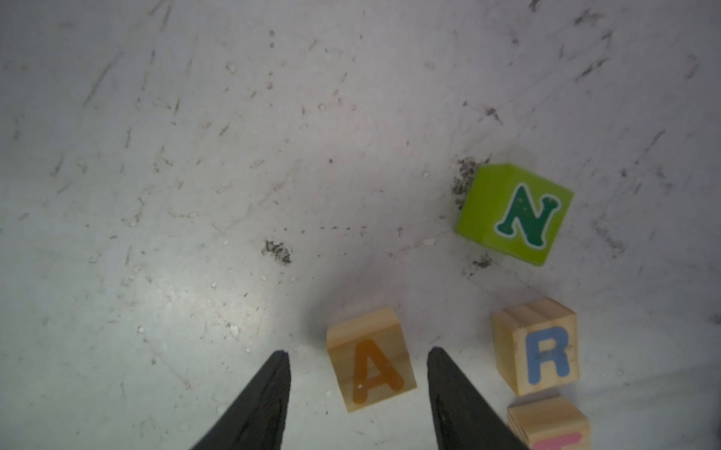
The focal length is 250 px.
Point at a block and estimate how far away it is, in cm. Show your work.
Location: (364, 342)
Edges: (334, 371), (406, 347)
Apparent span = √((406 − 334)² + (371 − 347)²) = 76 px
Actual span ≈ 3.0 cm
Distance from the camera = focal length × actual span ÷ apparent span = 250 × 3.0 ÷ 76 = 9.9 cm
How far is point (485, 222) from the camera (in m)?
0.10
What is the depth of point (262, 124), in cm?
9.9
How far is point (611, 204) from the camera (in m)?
0.12
